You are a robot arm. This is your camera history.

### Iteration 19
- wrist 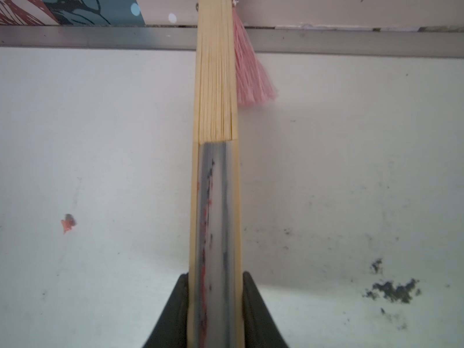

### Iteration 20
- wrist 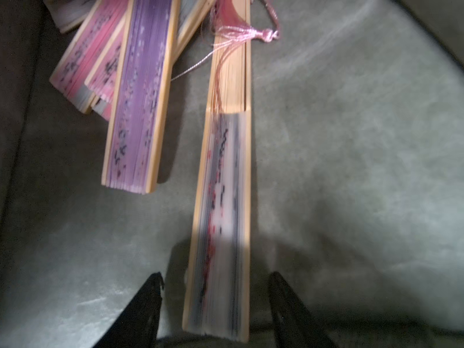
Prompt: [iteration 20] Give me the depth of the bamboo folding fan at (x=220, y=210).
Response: 98 mm

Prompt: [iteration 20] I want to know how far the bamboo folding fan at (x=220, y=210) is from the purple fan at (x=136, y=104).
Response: 67 mm


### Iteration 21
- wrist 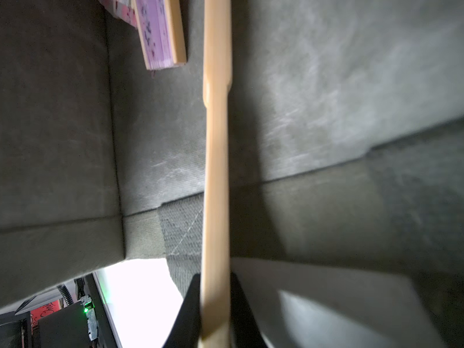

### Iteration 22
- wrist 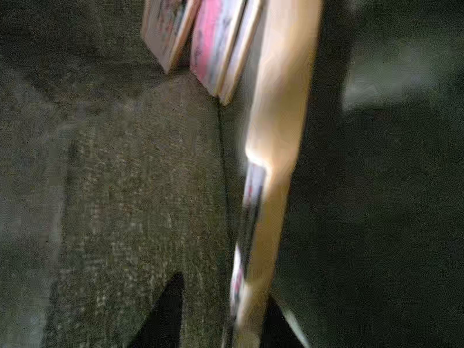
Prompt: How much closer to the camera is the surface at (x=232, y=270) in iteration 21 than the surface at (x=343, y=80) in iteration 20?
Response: 22 mm

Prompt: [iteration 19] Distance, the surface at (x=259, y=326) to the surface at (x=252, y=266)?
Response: 56 mm

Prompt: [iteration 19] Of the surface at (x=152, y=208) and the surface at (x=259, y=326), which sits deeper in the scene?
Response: the surface at (x=152, y=208)

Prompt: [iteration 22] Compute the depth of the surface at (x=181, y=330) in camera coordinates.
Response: 95 mm

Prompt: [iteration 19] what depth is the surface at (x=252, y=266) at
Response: 121 mm

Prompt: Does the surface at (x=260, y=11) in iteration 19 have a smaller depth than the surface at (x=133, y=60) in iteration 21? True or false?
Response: false

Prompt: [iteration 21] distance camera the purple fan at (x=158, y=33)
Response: 97 mm

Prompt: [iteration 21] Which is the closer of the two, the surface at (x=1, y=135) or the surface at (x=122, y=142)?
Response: the surface at (x=1, y=135)

